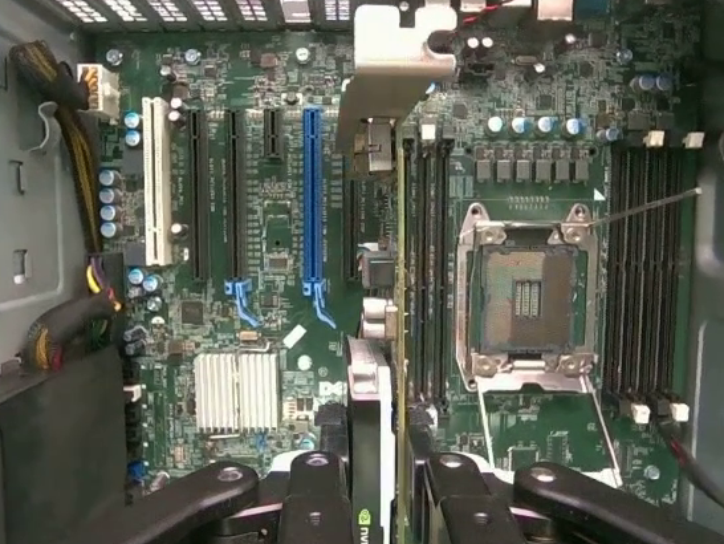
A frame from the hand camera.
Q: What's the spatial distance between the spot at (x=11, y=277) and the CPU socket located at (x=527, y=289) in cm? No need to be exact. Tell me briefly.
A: The spot at (x=11, y=277) and the CPU socket located at (x=527, y=289) are 25cm apart.
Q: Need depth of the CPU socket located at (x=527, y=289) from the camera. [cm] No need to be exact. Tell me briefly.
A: The CPU socket located at (x=527, y=289) is at a depth of 29cm.
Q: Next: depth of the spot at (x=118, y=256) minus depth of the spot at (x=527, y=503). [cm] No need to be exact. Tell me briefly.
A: Subtracting the depth of the spot at (x=527, y=503) from that of the spot at (x=118, y=256) gives 17cm.
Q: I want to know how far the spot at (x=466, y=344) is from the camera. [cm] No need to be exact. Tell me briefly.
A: From the lens, the spot at (x=466, y=344) is about 29cm away.
